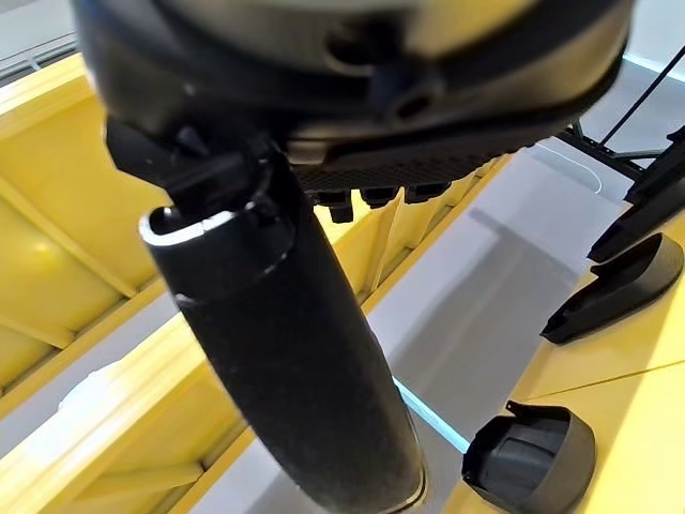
[request] Can you measure pixel (x=222, y=40) to pixel (x=369, y=470)?
a: 0.130 metres
b: 0.044 metres
c: 0.090 metres
d: 0.063 metres
[reply] c
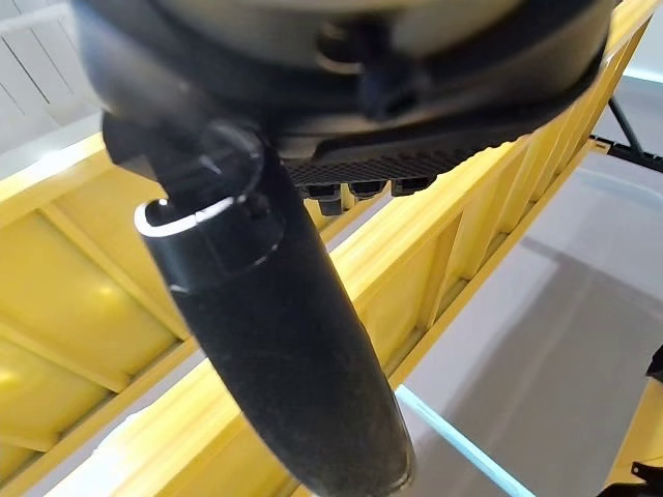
[request] Can you measure pixel (x=426, y=123) to pixel (x=294, y=381)?
a: 0.112 metres
b: 0.056 metres
[reply] b
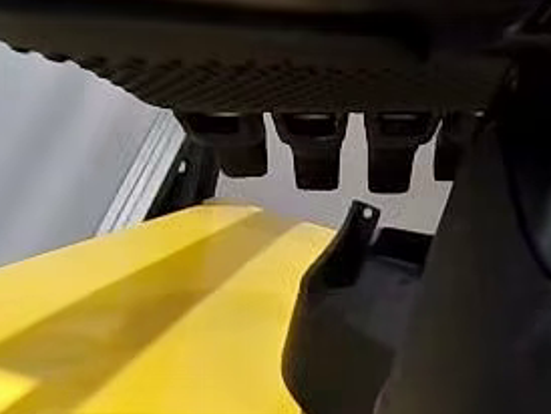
[request] Can you measure pixel (x=127, y=77) to pixel (x=171, y=61) in meters?
[reply] 0.010 metres
